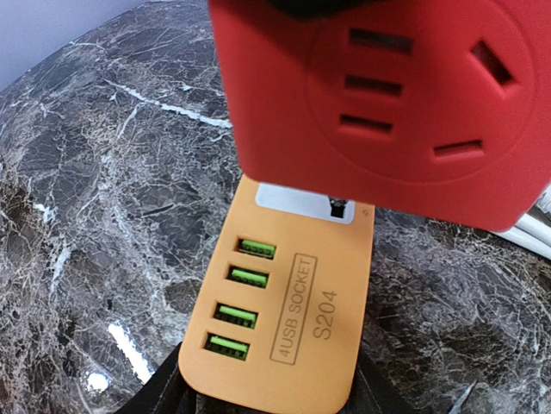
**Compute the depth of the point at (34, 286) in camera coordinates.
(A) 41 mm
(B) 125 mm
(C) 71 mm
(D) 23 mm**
B

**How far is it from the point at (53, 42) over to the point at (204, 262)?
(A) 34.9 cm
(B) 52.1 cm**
B

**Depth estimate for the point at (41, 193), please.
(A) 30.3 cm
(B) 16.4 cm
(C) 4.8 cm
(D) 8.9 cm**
B

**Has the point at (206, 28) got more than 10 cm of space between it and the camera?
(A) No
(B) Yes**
B

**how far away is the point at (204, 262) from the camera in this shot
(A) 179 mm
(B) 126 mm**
B

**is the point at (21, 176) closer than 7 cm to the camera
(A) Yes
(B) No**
B

